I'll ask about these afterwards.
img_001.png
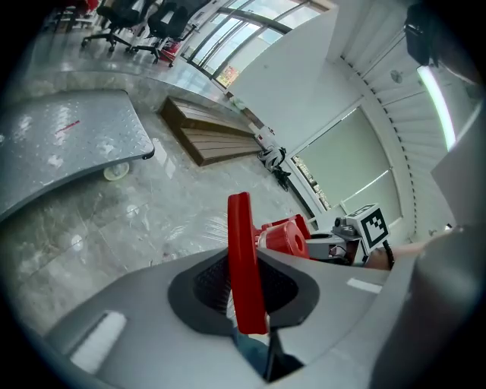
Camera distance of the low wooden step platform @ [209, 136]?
1.012 metres
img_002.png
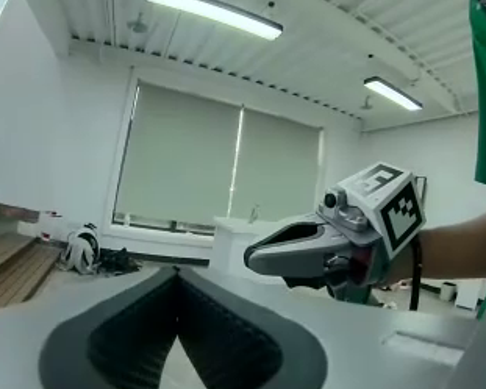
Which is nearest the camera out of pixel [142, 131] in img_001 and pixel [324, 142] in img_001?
pixel [142, 131] in img_001
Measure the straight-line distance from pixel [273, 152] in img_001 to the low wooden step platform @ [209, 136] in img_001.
1.286 metres
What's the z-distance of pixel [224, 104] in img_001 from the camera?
1.463 metres
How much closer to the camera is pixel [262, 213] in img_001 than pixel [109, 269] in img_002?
1.268 metres
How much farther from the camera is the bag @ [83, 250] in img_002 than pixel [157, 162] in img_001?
1.483 metres
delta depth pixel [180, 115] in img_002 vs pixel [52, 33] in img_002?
1.504 metres
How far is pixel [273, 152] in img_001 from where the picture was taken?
1.943 metres
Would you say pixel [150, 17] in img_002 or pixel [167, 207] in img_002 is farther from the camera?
pixel [167, 207] in img_002
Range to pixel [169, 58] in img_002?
2.896 metres
